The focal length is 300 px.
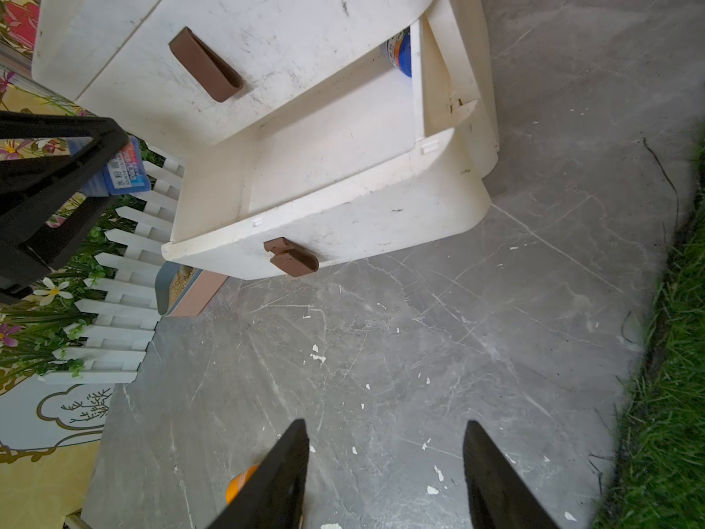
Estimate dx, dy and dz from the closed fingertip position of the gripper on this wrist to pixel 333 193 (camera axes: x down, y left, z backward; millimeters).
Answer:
(-88, 19, -73)

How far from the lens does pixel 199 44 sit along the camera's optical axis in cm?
19.9

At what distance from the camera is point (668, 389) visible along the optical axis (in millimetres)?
162

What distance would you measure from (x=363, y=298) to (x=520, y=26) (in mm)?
319

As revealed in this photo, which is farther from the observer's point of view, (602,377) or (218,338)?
(218,338)

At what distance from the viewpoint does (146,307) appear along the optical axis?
1.859 feet

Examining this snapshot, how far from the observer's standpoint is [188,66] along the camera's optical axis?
0.21 m

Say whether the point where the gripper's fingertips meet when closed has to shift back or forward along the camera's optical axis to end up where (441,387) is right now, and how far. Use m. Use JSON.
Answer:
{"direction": "forward", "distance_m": 0.154}

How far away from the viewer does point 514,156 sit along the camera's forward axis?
0.27 metres

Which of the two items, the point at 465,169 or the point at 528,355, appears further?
the point at 528,355

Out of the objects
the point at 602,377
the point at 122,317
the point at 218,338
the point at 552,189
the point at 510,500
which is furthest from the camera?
the point at 122,317

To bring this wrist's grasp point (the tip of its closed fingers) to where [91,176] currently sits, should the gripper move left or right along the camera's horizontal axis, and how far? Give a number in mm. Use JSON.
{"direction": "left", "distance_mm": 176}

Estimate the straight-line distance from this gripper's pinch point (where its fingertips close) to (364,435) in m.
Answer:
0.21

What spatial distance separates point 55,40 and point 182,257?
0.15 meters

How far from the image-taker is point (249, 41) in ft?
0.66

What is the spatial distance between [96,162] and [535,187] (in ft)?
1.08

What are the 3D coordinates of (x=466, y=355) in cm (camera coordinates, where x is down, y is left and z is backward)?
(7.2, -9.8, -24.4)

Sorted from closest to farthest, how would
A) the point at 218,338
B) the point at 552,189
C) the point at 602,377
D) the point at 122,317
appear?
the point at 602,377 < the point at 552,189 < the point at 218,338 < the point at 122,317

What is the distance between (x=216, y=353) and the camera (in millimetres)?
432

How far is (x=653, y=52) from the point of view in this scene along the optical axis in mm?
226

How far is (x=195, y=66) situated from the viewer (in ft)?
0.68

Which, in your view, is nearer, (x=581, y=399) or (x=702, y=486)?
(x=702, y=486)

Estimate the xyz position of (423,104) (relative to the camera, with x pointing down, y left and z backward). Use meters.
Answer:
(-0.078, -0.038, -0.153)

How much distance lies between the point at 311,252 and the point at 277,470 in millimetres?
168

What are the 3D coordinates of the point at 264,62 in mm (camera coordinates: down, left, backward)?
(-130, 60, -212)

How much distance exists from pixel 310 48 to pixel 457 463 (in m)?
0.30

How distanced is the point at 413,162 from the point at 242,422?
0.35 m
